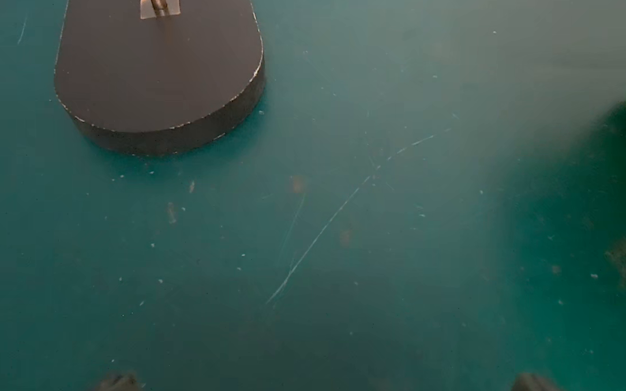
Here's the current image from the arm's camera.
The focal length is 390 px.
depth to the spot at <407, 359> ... 15.6cm
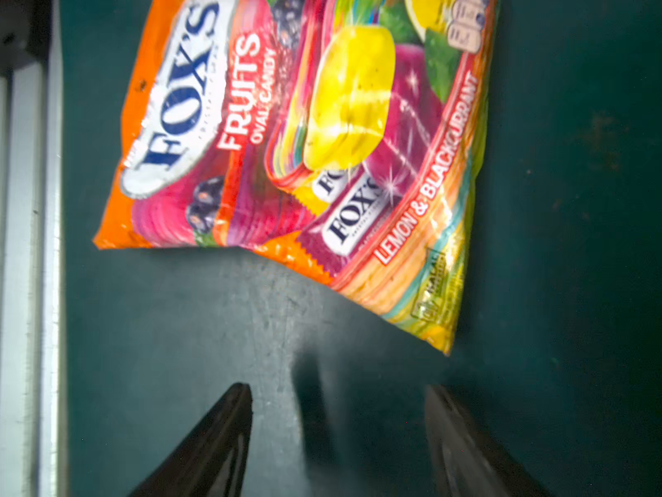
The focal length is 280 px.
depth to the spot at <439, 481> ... 7.9cm
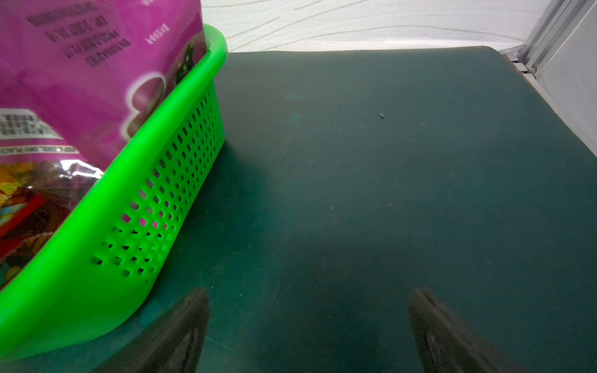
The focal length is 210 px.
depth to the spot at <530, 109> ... 26.0cm
